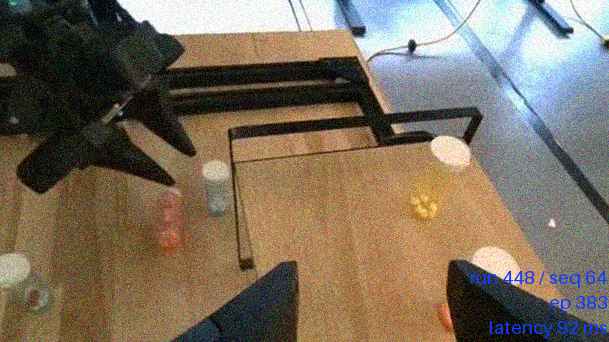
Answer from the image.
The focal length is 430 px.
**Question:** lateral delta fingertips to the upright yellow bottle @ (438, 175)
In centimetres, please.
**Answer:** right by 5.4 centimetres

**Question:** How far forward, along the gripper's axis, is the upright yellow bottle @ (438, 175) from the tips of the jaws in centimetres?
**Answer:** 17.5 centimetres

